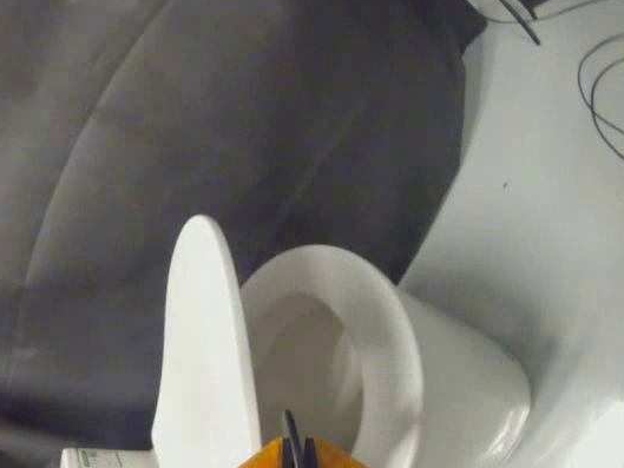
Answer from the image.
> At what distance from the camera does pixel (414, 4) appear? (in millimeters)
about 434 mm
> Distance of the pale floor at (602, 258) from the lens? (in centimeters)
about 31.7 cm
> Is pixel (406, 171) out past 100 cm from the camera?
no
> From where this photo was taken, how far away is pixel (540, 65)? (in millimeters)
about 430 mm
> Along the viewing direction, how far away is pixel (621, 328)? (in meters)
about 0.275 m
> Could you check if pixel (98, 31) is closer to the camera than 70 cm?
yes
